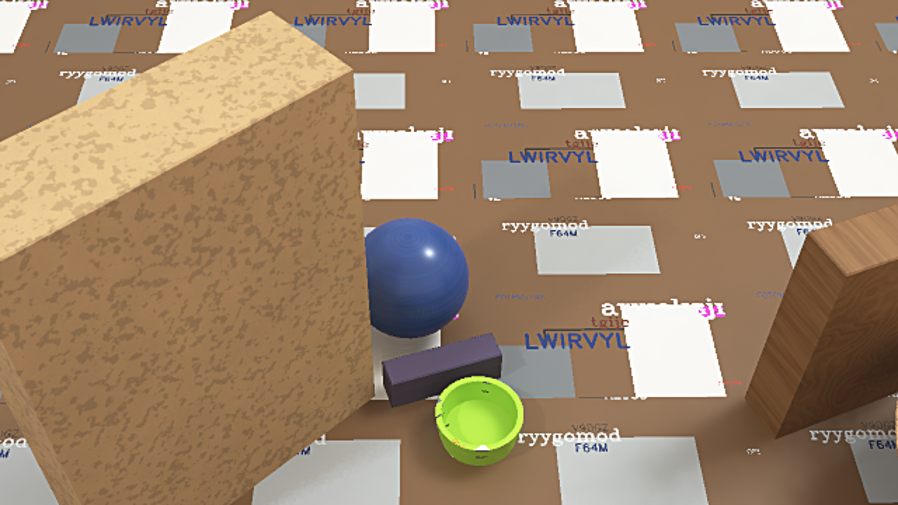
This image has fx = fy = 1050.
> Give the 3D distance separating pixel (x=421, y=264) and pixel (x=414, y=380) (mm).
61
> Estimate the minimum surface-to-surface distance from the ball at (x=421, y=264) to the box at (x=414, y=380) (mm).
10
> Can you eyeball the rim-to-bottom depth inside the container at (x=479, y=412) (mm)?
14
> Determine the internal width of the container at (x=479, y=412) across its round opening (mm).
39
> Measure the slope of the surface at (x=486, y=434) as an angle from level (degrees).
0
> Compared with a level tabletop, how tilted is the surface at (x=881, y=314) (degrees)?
90
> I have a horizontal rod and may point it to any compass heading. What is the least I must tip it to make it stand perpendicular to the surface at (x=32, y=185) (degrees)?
90
